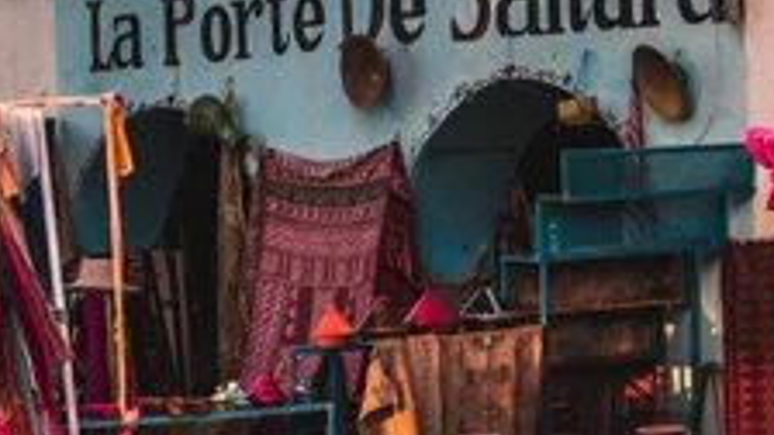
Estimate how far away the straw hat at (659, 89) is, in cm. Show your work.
Opposite edges: (661, 51), (662, 120)
Physical span ≈ 34.6 cm
Span in pixels = √((662 − 661)² + (120 − 51)²) = 69 px
Focal length ≈ 2960 px
Distance from the camera = focal length × physical span / span in pixels = 2960 × 34.6 / 69 = 1484.3 cm
